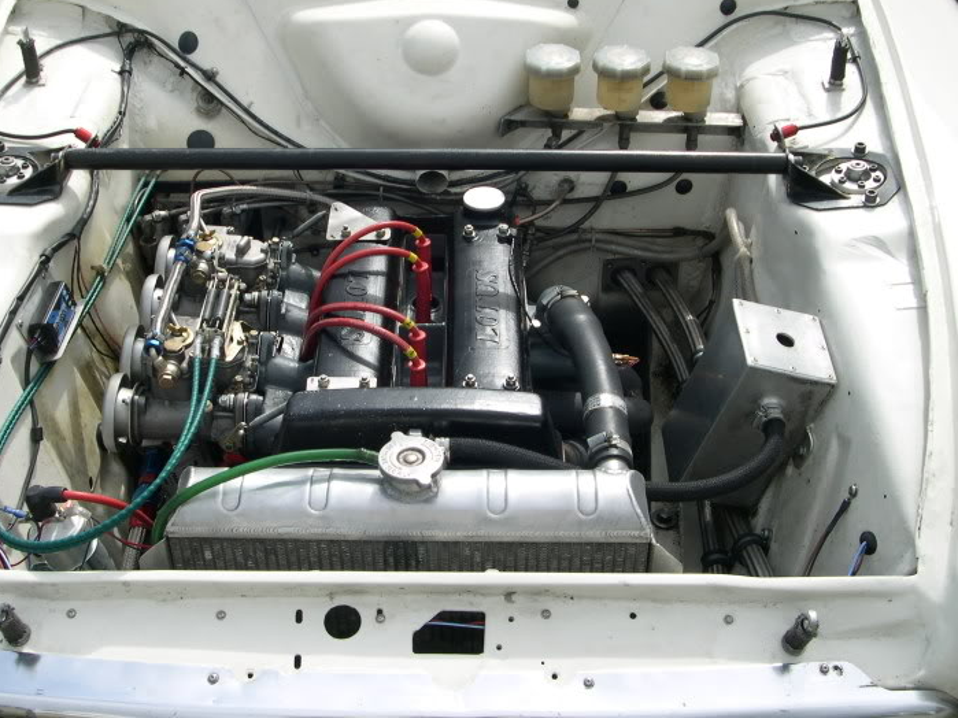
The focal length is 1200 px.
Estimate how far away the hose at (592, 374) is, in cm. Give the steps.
Opposite edges: (558, 285), (622, 469)
Physical span ≈ 21.3 cm
Span in pixels = √((622 − 558)² + (469 − 285)²) = 195 px
Distance = focal length × physical span ÷ span in pixels = 1200 × 21.3 ÷ 195 = 131.1 cm
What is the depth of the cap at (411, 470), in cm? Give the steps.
Opposite edges: (376, 465), (446, 465)
Physical span ≈ 6.3 cm
Span in pixels = 446 − 376 = 70 px
Distance = focal length × physical span ÷ span in pixels = 1200 × 6.3 ÷ 70 = 108.0 cm
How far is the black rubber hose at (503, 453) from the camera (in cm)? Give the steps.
Opposite edges: (448, 456), (574, 466)
Physical span ≈ 11.7 cm
Span in pixels = √((574 − 448)² + (466 − 456)²) = 126 px
Distance = focal length × physical span ÷ span in pixels = 1200 × 11.7 ÷ 126 = 111.4 cm
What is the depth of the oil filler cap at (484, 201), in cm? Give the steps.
Opposite edges: (462, 199), (506, 199)
Physical span ≈ 5.4 cm
Span in pixels = 506 − 462 = 44 px
Distance = focal length × physical span ÷ span in pixels = 1200 × 5.4 ÷ 44 = 147.3 cm
